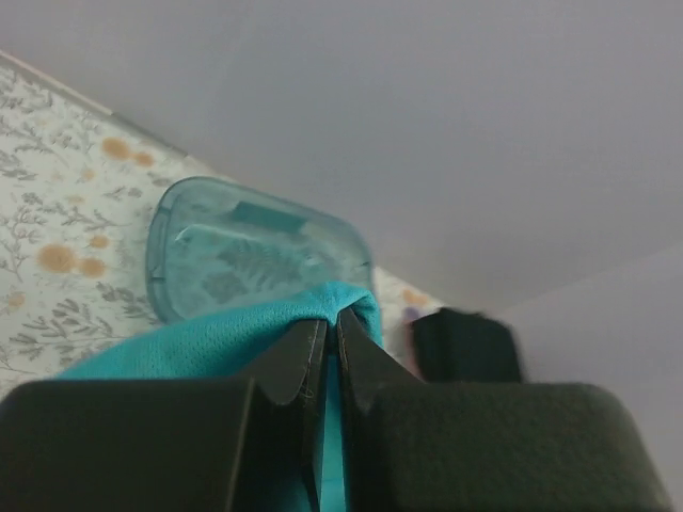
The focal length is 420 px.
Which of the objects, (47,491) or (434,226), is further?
(434,226)

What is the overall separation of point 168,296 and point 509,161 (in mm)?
549

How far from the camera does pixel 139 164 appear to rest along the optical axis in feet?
2.07

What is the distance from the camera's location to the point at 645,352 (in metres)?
0.74

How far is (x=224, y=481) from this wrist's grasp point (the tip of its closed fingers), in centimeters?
11.6

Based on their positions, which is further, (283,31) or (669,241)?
(669,241)

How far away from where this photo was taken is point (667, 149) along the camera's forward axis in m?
0.61

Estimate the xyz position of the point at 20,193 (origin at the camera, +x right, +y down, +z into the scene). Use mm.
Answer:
(-387, -82, 512)

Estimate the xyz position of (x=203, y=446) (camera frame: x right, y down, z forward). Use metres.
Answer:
(-0.010, 0.014, 0.031)

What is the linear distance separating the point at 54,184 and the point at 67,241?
0.09m

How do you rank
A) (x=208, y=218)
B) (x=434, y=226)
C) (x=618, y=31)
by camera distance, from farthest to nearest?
(x=434, y=226), (x=208, y=218), (x=618, y=31)

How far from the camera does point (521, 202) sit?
72.4 cm

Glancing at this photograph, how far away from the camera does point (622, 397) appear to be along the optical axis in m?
0.74

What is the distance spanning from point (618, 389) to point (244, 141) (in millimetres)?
793

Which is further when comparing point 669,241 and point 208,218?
point 669,241

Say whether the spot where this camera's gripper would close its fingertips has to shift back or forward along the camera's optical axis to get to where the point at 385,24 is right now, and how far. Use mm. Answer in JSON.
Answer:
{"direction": "forward", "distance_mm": 355}

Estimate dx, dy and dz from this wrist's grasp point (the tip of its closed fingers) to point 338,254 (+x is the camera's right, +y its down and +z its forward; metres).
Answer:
(0.012, -0.029, 0.646)

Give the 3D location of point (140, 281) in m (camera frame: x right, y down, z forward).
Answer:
(-0.257, 0.028, 0.556)

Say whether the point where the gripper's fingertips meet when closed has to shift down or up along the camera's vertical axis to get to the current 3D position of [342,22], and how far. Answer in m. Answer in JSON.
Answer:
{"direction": "up", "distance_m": 0.308}

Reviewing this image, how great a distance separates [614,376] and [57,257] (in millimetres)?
926

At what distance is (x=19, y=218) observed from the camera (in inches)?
19.67

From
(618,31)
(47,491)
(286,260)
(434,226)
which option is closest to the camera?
(47,491)

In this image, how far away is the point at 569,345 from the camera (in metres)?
0.86

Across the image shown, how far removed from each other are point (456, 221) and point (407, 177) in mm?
146

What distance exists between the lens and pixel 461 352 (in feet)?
2.40

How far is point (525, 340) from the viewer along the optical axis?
944 mm

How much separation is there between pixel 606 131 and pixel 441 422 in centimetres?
70.9
